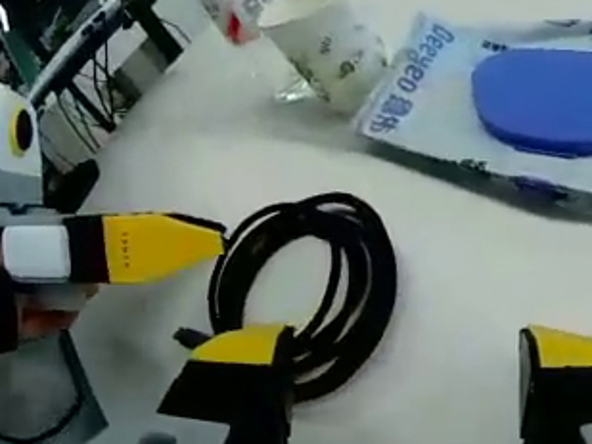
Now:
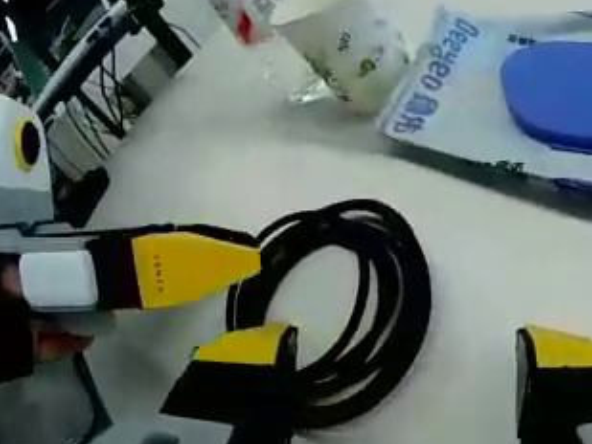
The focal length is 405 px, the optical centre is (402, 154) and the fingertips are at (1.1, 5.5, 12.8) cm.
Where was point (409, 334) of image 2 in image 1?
[376, 316]
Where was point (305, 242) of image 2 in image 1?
[284, 232]
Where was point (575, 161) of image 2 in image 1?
[537, 162]
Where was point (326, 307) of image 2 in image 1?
[300, 292]
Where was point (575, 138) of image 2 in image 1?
[538, 141]
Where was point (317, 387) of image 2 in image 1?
[289, 366]
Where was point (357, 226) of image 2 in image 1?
[333, 218]
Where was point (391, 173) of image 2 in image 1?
[366, 169]
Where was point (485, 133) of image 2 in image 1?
[455, 134]
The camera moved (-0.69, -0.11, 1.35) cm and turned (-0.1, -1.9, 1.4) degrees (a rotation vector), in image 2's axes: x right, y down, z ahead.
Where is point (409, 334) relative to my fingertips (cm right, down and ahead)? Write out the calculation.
In image 1: (376, 316)
Lens distortion: large, but it mostly cancels out here
Corrected for the turn = (376, 316) rotated by (0.1, 1.9, -1.4) degrees = (393, 315)
Shift in y = 315 - 334 = -19 px
Pixels from centre = 315 - 154 = 161 px
Depth = (focal length * move down - pixels from centre * move ahead) / shift = (405 * (-0.11) - 161 * 1.35) / (-19) = (-44.55 - 217.35) / (-19) = -261.9 / (-19) = 13.8 cm
Right of the camera: about 0.3 cm
Down from the camera: about 6.6 cm
From the fingertips = (right, down, depth) - fingertips = (0.3, 6.6, 13.8) - (1.1, 5.5, 12.8) = (-0.8, 1.1, 1.0) cm
Between the fingers? maybe
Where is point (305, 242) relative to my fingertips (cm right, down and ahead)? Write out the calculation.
In image 1: (284, 232)
Lens distortion: small
Corrected for the turn = (284, 232) rotated by (0.1, 1.9, -1.4) degrees = (300, 233)
Shift in y = 233 - 242 = -9 px, too small to triangulate
Depth: about 19.7 cm
Right of the camera: about -4.9 cm
Down from the camera: about 4.5 cm
From the fingertips = (right, down, depth) - fingertips = (-4.9, 4.5, 19.7) - (1.1, 5.5, 12.8) = (-6.0, -1.0, 6.9) cm
Between the fingers? no
